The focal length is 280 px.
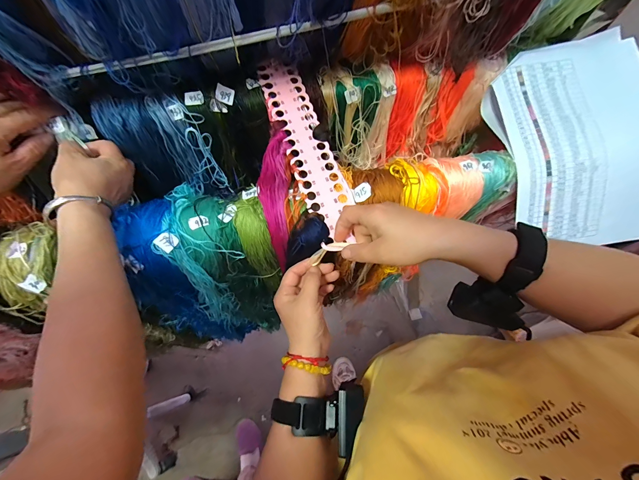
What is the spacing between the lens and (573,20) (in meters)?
0.399

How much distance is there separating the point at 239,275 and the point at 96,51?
0.303 m

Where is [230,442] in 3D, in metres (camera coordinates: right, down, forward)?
(-0.349, 0.788, 1.085)

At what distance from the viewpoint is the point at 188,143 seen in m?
0.405

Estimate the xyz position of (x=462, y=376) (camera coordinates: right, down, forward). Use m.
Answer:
(0.130, 0.124, 0.252)

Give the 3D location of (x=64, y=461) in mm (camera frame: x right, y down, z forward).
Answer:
(-151, 131, 165)

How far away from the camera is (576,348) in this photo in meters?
0.212

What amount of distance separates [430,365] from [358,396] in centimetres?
9.1

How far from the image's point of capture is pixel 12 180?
0.331 m

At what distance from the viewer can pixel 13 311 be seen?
0.337 m

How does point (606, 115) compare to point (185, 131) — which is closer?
point (185, 131)

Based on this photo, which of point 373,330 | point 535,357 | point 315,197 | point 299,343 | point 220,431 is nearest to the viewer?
point 535,357

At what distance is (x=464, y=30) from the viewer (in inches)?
13.50

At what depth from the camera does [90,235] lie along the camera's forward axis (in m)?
0.268

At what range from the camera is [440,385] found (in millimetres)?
248

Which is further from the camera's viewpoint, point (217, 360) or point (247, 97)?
point (217, 360)

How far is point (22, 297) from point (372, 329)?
1189 millimetres

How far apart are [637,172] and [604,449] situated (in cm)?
51.1

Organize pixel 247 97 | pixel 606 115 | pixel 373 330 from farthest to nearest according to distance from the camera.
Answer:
pixel 373 330, pixel 606 115, pixel 247 97

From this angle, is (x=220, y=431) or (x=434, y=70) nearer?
(x=434, y=70)

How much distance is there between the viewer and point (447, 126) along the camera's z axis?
492 millimetres

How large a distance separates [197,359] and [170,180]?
94.3 cm

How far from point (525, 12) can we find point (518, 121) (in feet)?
0.416
